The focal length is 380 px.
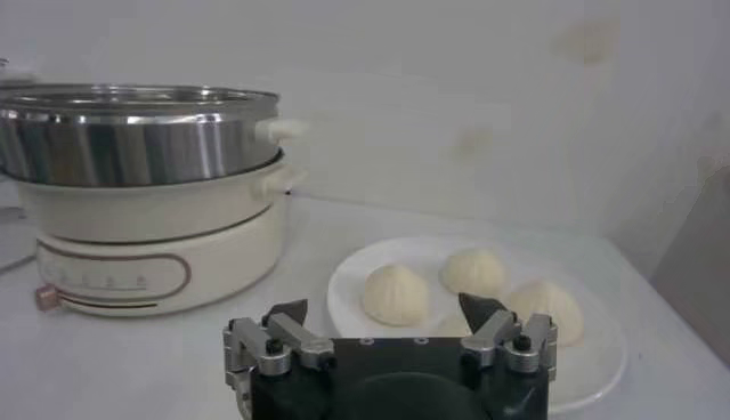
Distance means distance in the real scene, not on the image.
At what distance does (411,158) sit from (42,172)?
543mm

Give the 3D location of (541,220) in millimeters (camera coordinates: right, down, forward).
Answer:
(325, 7, 702)

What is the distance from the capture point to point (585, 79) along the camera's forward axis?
610mm

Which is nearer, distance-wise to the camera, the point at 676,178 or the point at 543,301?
the point at 543,301

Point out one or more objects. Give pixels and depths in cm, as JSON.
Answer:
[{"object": "white plate", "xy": [348, 280], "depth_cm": 45.8}, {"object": "steamer", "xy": [137, 137], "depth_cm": 33.0}]

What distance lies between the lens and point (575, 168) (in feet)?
2.160

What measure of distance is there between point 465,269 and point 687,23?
509 millimetres

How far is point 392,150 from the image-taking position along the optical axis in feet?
2.371

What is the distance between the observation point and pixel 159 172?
34.7 cm

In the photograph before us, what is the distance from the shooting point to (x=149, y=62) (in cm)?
79.2

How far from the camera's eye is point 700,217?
63.7 cm

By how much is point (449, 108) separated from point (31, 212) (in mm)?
599

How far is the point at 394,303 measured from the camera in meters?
0.407

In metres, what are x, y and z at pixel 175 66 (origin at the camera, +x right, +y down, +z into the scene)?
(-0.404, -0.315, 0.782)

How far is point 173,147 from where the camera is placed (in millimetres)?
348

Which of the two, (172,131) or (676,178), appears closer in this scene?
(172,131)

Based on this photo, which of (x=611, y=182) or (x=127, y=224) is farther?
(x=611, y=182)

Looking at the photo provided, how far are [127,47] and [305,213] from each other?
53.9 centimetres
